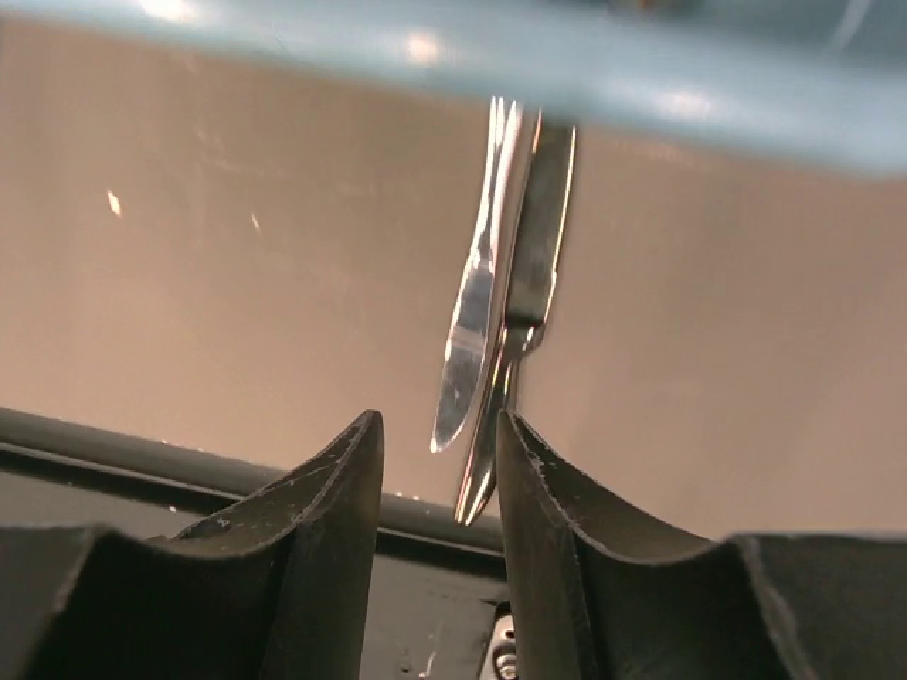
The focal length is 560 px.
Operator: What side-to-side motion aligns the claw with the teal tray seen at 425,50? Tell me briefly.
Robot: Estimate: 6mm to the left.
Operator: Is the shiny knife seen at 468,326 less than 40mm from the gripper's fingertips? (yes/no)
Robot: No.
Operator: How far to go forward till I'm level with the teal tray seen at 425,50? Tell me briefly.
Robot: Close to 127mm.
